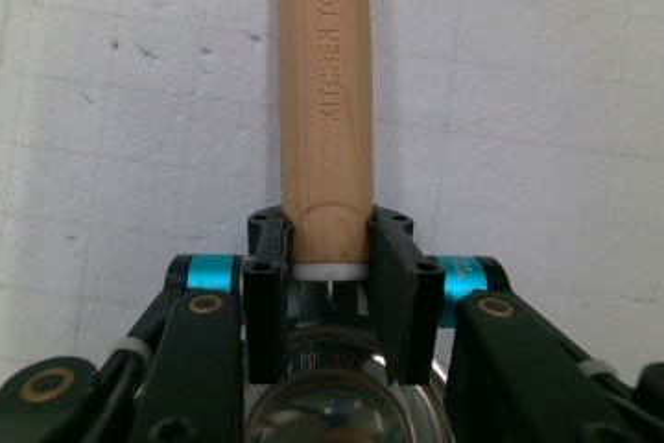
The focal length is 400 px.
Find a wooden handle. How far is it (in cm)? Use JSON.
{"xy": [323, 24], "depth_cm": 8.2}
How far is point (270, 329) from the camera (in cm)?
7.2
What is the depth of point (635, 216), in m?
0.114
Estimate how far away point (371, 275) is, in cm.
8.4
